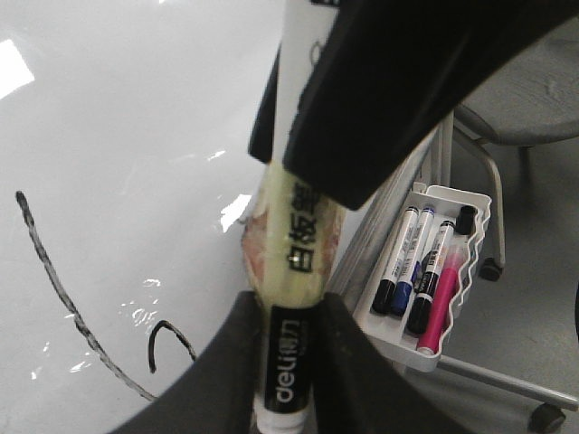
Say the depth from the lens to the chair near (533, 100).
97.0 centimeters
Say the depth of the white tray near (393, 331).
41.8 centimeters
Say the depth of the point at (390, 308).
43.1 centimeters
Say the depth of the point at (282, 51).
8.4 centimeters
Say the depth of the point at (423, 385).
103.0 centimeters
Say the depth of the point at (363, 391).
7.2 centimeters
